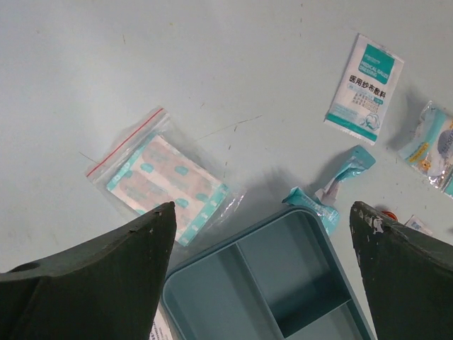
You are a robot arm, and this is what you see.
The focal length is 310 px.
* **the teal divided tray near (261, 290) distance from viewpoint:** 29.8cm
